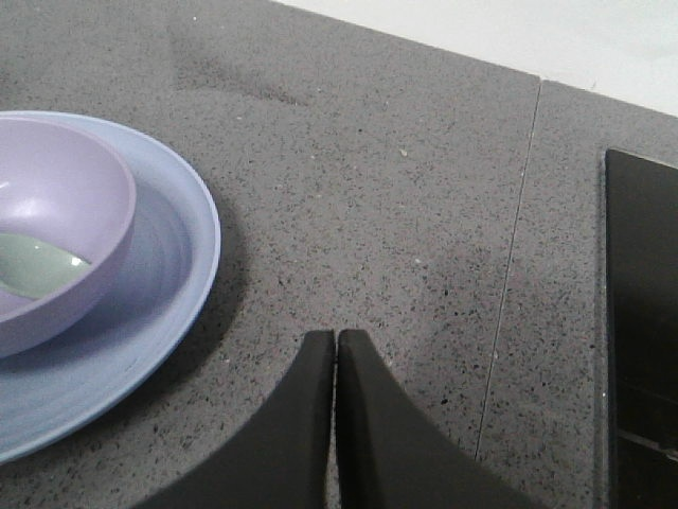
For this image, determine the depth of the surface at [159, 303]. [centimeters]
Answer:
25.5cm.
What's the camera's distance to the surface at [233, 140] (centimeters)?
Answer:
37.5cm.
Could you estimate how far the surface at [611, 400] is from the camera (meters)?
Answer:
0.260m.
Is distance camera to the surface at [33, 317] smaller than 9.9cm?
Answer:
No.
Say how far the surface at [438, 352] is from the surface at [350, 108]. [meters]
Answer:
0.229m.
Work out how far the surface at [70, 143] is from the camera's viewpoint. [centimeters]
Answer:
26.9cm.
